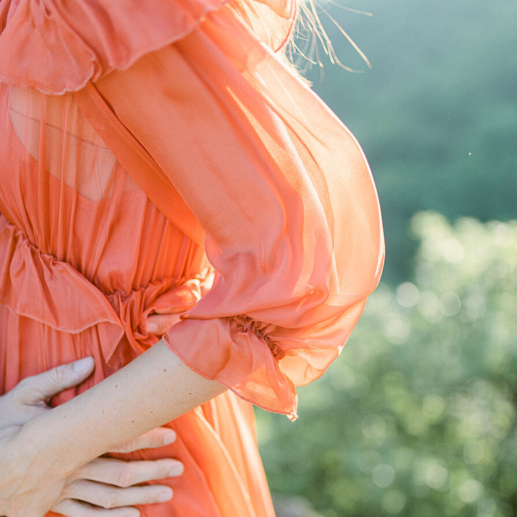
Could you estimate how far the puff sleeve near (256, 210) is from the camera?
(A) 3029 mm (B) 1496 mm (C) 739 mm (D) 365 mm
C
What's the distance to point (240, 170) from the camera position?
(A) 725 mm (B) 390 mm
A
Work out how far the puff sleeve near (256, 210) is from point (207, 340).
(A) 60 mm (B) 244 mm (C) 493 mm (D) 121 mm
D
